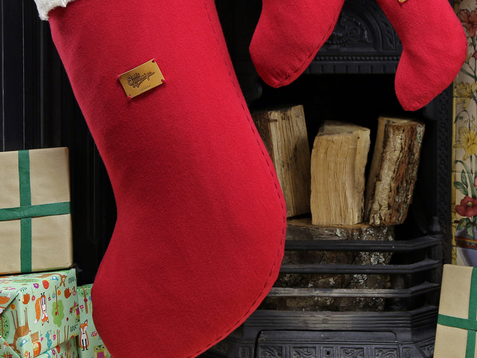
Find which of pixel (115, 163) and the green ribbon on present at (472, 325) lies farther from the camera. The green ribbon on present at (472, 325).
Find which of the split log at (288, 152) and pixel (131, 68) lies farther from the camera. The split log at (288, 152).
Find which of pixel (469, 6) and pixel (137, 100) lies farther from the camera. Pixel (469, 6).
